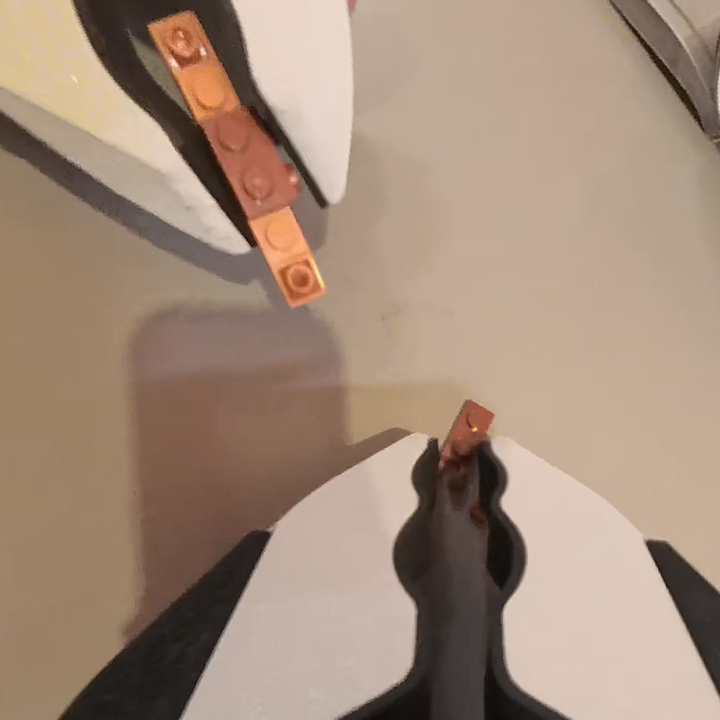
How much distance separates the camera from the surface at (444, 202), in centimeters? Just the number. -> 16.4
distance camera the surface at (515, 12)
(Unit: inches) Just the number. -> 7.1
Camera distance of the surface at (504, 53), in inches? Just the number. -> 6.9
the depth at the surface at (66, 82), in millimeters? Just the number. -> 106
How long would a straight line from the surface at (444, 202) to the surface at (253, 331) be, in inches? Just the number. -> 2.4
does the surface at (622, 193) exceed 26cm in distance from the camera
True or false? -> false
